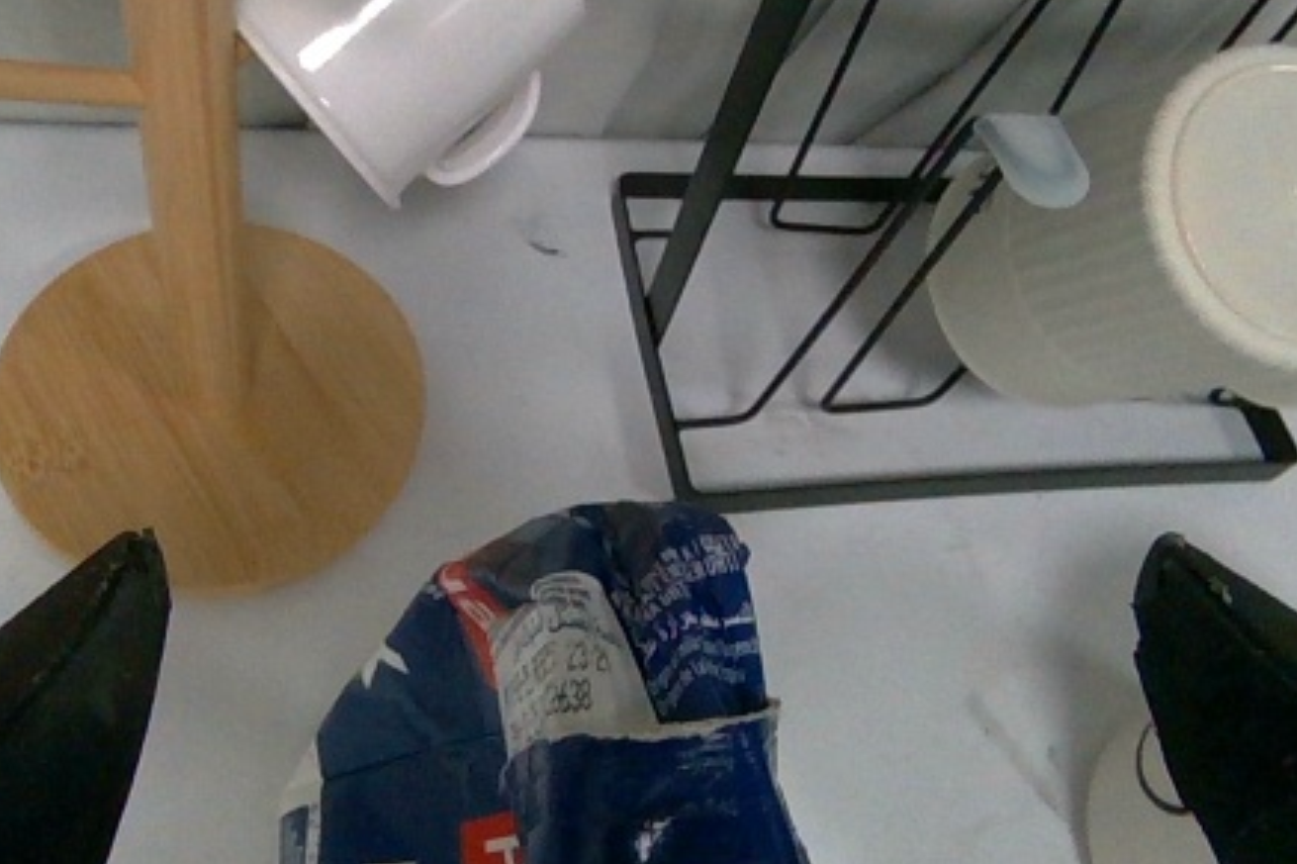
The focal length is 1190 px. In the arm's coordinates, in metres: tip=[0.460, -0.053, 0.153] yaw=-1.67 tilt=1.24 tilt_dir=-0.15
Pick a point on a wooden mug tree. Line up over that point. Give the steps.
Wooden mug tree: pixel (188, 99)
Spot straight below the gripper: (552, 689)
Gap right in the image ~ -0.066 m
Gap up in the image ~ 0.138 m
Image right, in the arm's axes = (cos(yaw), sin(yaw)) = (cos(-1.67), sin(-1.67)) = (-0.099, -0.995)
Image up, in the arm's axes = (-sin(yaw), cos(yaw)) = (0.995, -0.099)
Move = gap right * image right + gap up * image up = -0.066 * (-0.099, -0.995) + 0.138 * (0.995, -0.099) = (0.144, 0.052) m
Goal = tip + move = (0.460, -0.053) + (0.144, 0.052) = (0.604, -0.001) m
Length of the move = sqrt(0.144**2 + 0.052**2) = 0.153 m
Lined up before moving (within 0.02 m)? 0.153 >= 0.02, so no
